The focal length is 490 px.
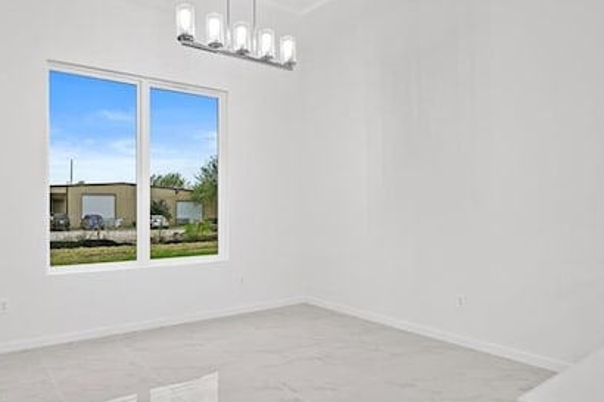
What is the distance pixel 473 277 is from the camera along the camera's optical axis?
4212 mm

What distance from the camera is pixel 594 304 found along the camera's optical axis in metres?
3.60

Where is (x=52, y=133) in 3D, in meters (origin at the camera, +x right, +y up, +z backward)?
(-2.21, 0.60, -4.09)

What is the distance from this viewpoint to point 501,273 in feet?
13.3

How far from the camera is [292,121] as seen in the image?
5733 millimetres

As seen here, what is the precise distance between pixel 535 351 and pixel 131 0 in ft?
14.4

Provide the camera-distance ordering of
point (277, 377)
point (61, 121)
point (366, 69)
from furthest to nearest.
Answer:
1. point (366, 69)
2. point (61, 121)
3. point (277, 377)

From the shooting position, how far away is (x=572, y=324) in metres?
3.69

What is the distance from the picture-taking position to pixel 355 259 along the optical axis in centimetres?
516

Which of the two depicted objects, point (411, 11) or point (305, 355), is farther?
point (411, 11)

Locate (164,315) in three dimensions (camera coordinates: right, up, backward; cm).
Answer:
(-133, -110, -457)

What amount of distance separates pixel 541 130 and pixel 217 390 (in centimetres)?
296

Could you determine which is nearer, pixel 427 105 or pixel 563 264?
pixel 563 264

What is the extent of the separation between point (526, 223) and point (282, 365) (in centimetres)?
212

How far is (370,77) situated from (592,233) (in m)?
2.41

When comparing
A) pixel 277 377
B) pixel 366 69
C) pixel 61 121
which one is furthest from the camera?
pixel 366 69

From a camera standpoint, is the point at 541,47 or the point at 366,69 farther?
the point at 366,69

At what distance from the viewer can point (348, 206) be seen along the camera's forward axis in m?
5.22

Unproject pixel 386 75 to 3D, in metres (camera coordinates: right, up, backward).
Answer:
(0.80, 1.22, -4.86)

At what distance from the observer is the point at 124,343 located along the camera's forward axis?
3958mm

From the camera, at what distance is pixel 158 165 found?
188 inches

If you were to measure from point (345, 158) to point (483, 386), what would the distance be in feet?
8.61

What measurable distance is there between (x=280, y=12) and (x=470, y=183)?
2.44 m
